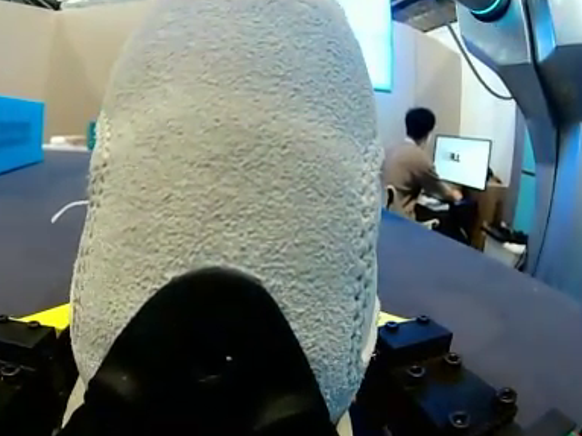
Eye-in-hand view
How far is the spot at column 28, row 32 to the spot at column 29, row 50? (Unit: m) Around 0.16 m, point to point.
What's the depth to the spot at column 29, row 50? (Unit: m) About 1.65 m from the camera.
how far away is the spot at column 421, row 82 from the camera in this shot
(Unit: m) Maybe 2.35 m.
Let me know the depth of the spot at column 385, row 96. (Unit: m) I'd say 2.15 m.
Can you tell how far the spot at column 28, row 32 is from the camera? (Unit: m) I'd say 1.58 m.
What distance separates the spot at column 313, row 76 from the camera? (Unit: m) The spot at column 313, row 76 sits about 0.05 m away.
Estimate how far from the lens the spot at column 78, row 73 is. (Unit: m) It's roughly 1.93 m from the lens.
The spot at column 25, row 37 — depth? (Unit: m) Depth: 1.57 m.
